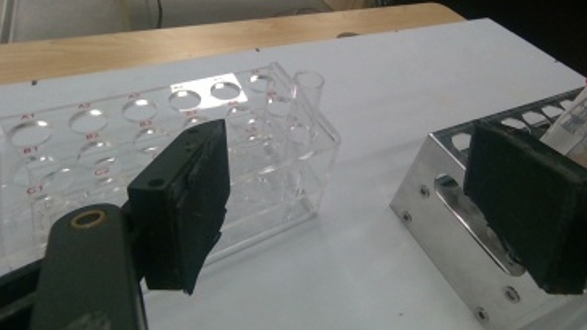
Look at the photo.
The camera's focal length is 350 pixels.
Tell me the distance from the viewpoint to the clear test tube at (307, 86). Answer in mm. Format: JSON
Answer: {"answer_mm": 167}
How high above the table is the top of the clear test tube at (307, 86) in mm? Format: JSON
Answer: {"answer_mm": 107}
